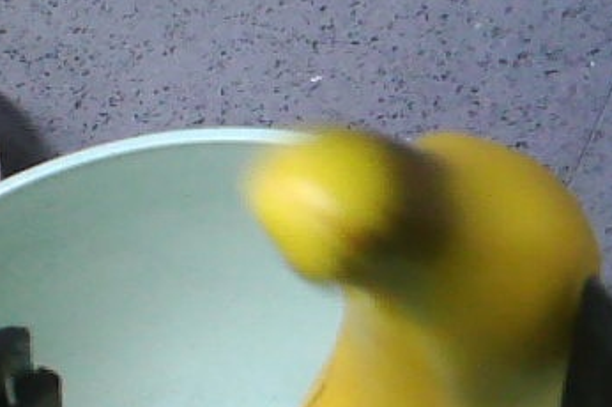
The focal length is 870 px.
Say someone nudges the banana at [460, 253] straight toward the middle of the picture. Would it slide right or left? left
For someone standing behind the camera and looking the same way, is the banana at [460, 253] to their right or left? right
